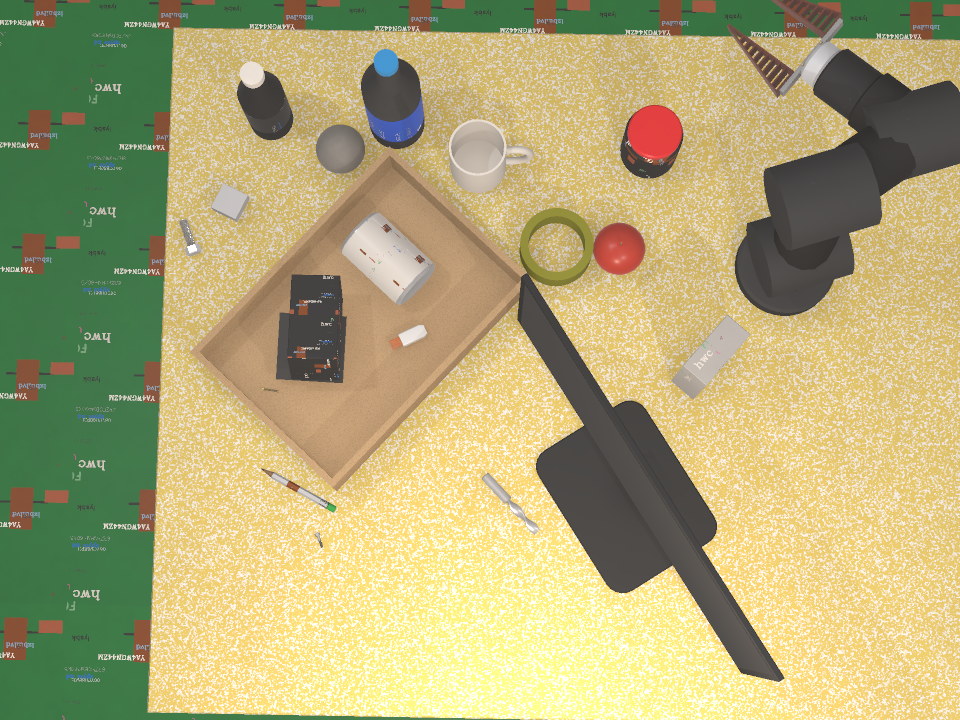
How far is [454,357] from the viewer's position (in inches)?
102.24

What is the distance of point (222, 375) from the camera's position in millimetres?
2595

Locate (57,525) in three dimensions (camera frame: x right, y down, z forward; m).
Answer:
(-0.754, 0.295, 3.527)

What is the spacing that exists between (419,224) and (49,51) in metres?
1.24

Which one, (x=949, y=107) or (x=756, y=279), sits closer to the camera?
(x=949, y=107)

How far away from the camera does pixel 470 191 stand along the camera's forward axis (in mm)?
2698

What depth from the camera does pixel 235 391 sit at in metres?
2.59

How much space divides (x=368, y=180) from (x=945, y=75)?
80.7 centimetres

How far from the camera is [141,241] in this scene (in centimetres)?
359.3

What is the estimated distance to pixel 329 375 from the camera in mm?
2603

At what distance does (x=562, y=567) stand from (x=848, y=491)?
0.40 metres

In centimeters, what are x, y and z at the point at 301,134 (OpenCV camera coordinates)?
(-24.5, -30.9, 271.3)

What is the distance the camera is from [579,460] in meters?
2.64

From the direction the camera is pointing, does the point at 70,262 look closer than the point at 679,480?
No

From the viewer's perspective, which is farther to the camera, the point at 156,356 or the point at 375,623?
the point at 156,356

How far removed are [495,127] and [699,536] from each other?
606 mm

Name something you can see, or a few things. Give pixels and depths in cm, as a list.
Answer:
- bolt (189,239): 268.1 cm
- pencil (301,490): 264.2 cm

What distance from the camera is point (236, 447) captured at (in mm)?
2658
